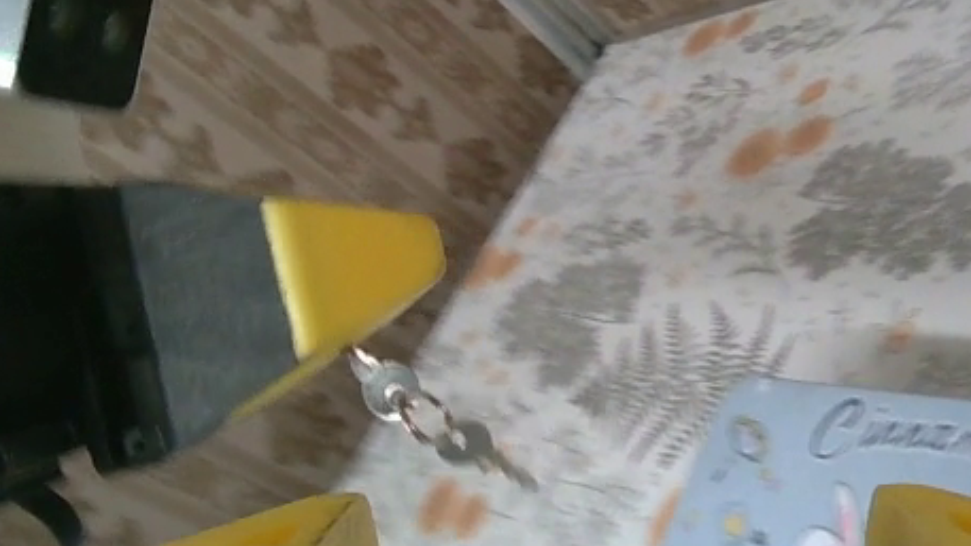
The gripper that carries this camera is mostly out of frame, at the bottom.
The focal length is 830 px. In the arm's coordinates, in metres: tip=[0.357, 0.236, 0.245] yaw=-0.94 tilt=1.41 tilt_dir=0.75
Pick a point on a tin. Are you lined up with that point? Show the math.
Tin: at (821, 525)
Where the gripper would land if lowered vertically: below the picture
Error right in the picture ~ -0.043 m
Error up in the picture ~ 0.091 m
Picture right, in the arm's axes = (cos(yaw), sin(yaw)) = (cos(-0.94), sin(-0.94)) = (0.590, -0.808)
Picture up, in the arm's axes = (-sin(yaw), cos(yaw)) = (0.808, 0.590)
Move = error right * picture right + error up * picture up = -0.043 * (0.590, -0.808) + 0.091 * (0.808, 0.590) = (0.048, 0.088) m
Target = tip + move = (0.357, 0.236) + (0.048, 0.088) = (0.405, 0.324) m
Length of the move = sqrt(0.048**2 + 0.088**2) = 0.100 m
Lined up (within 0.02 m)? 0.100 >= 0.02, so no
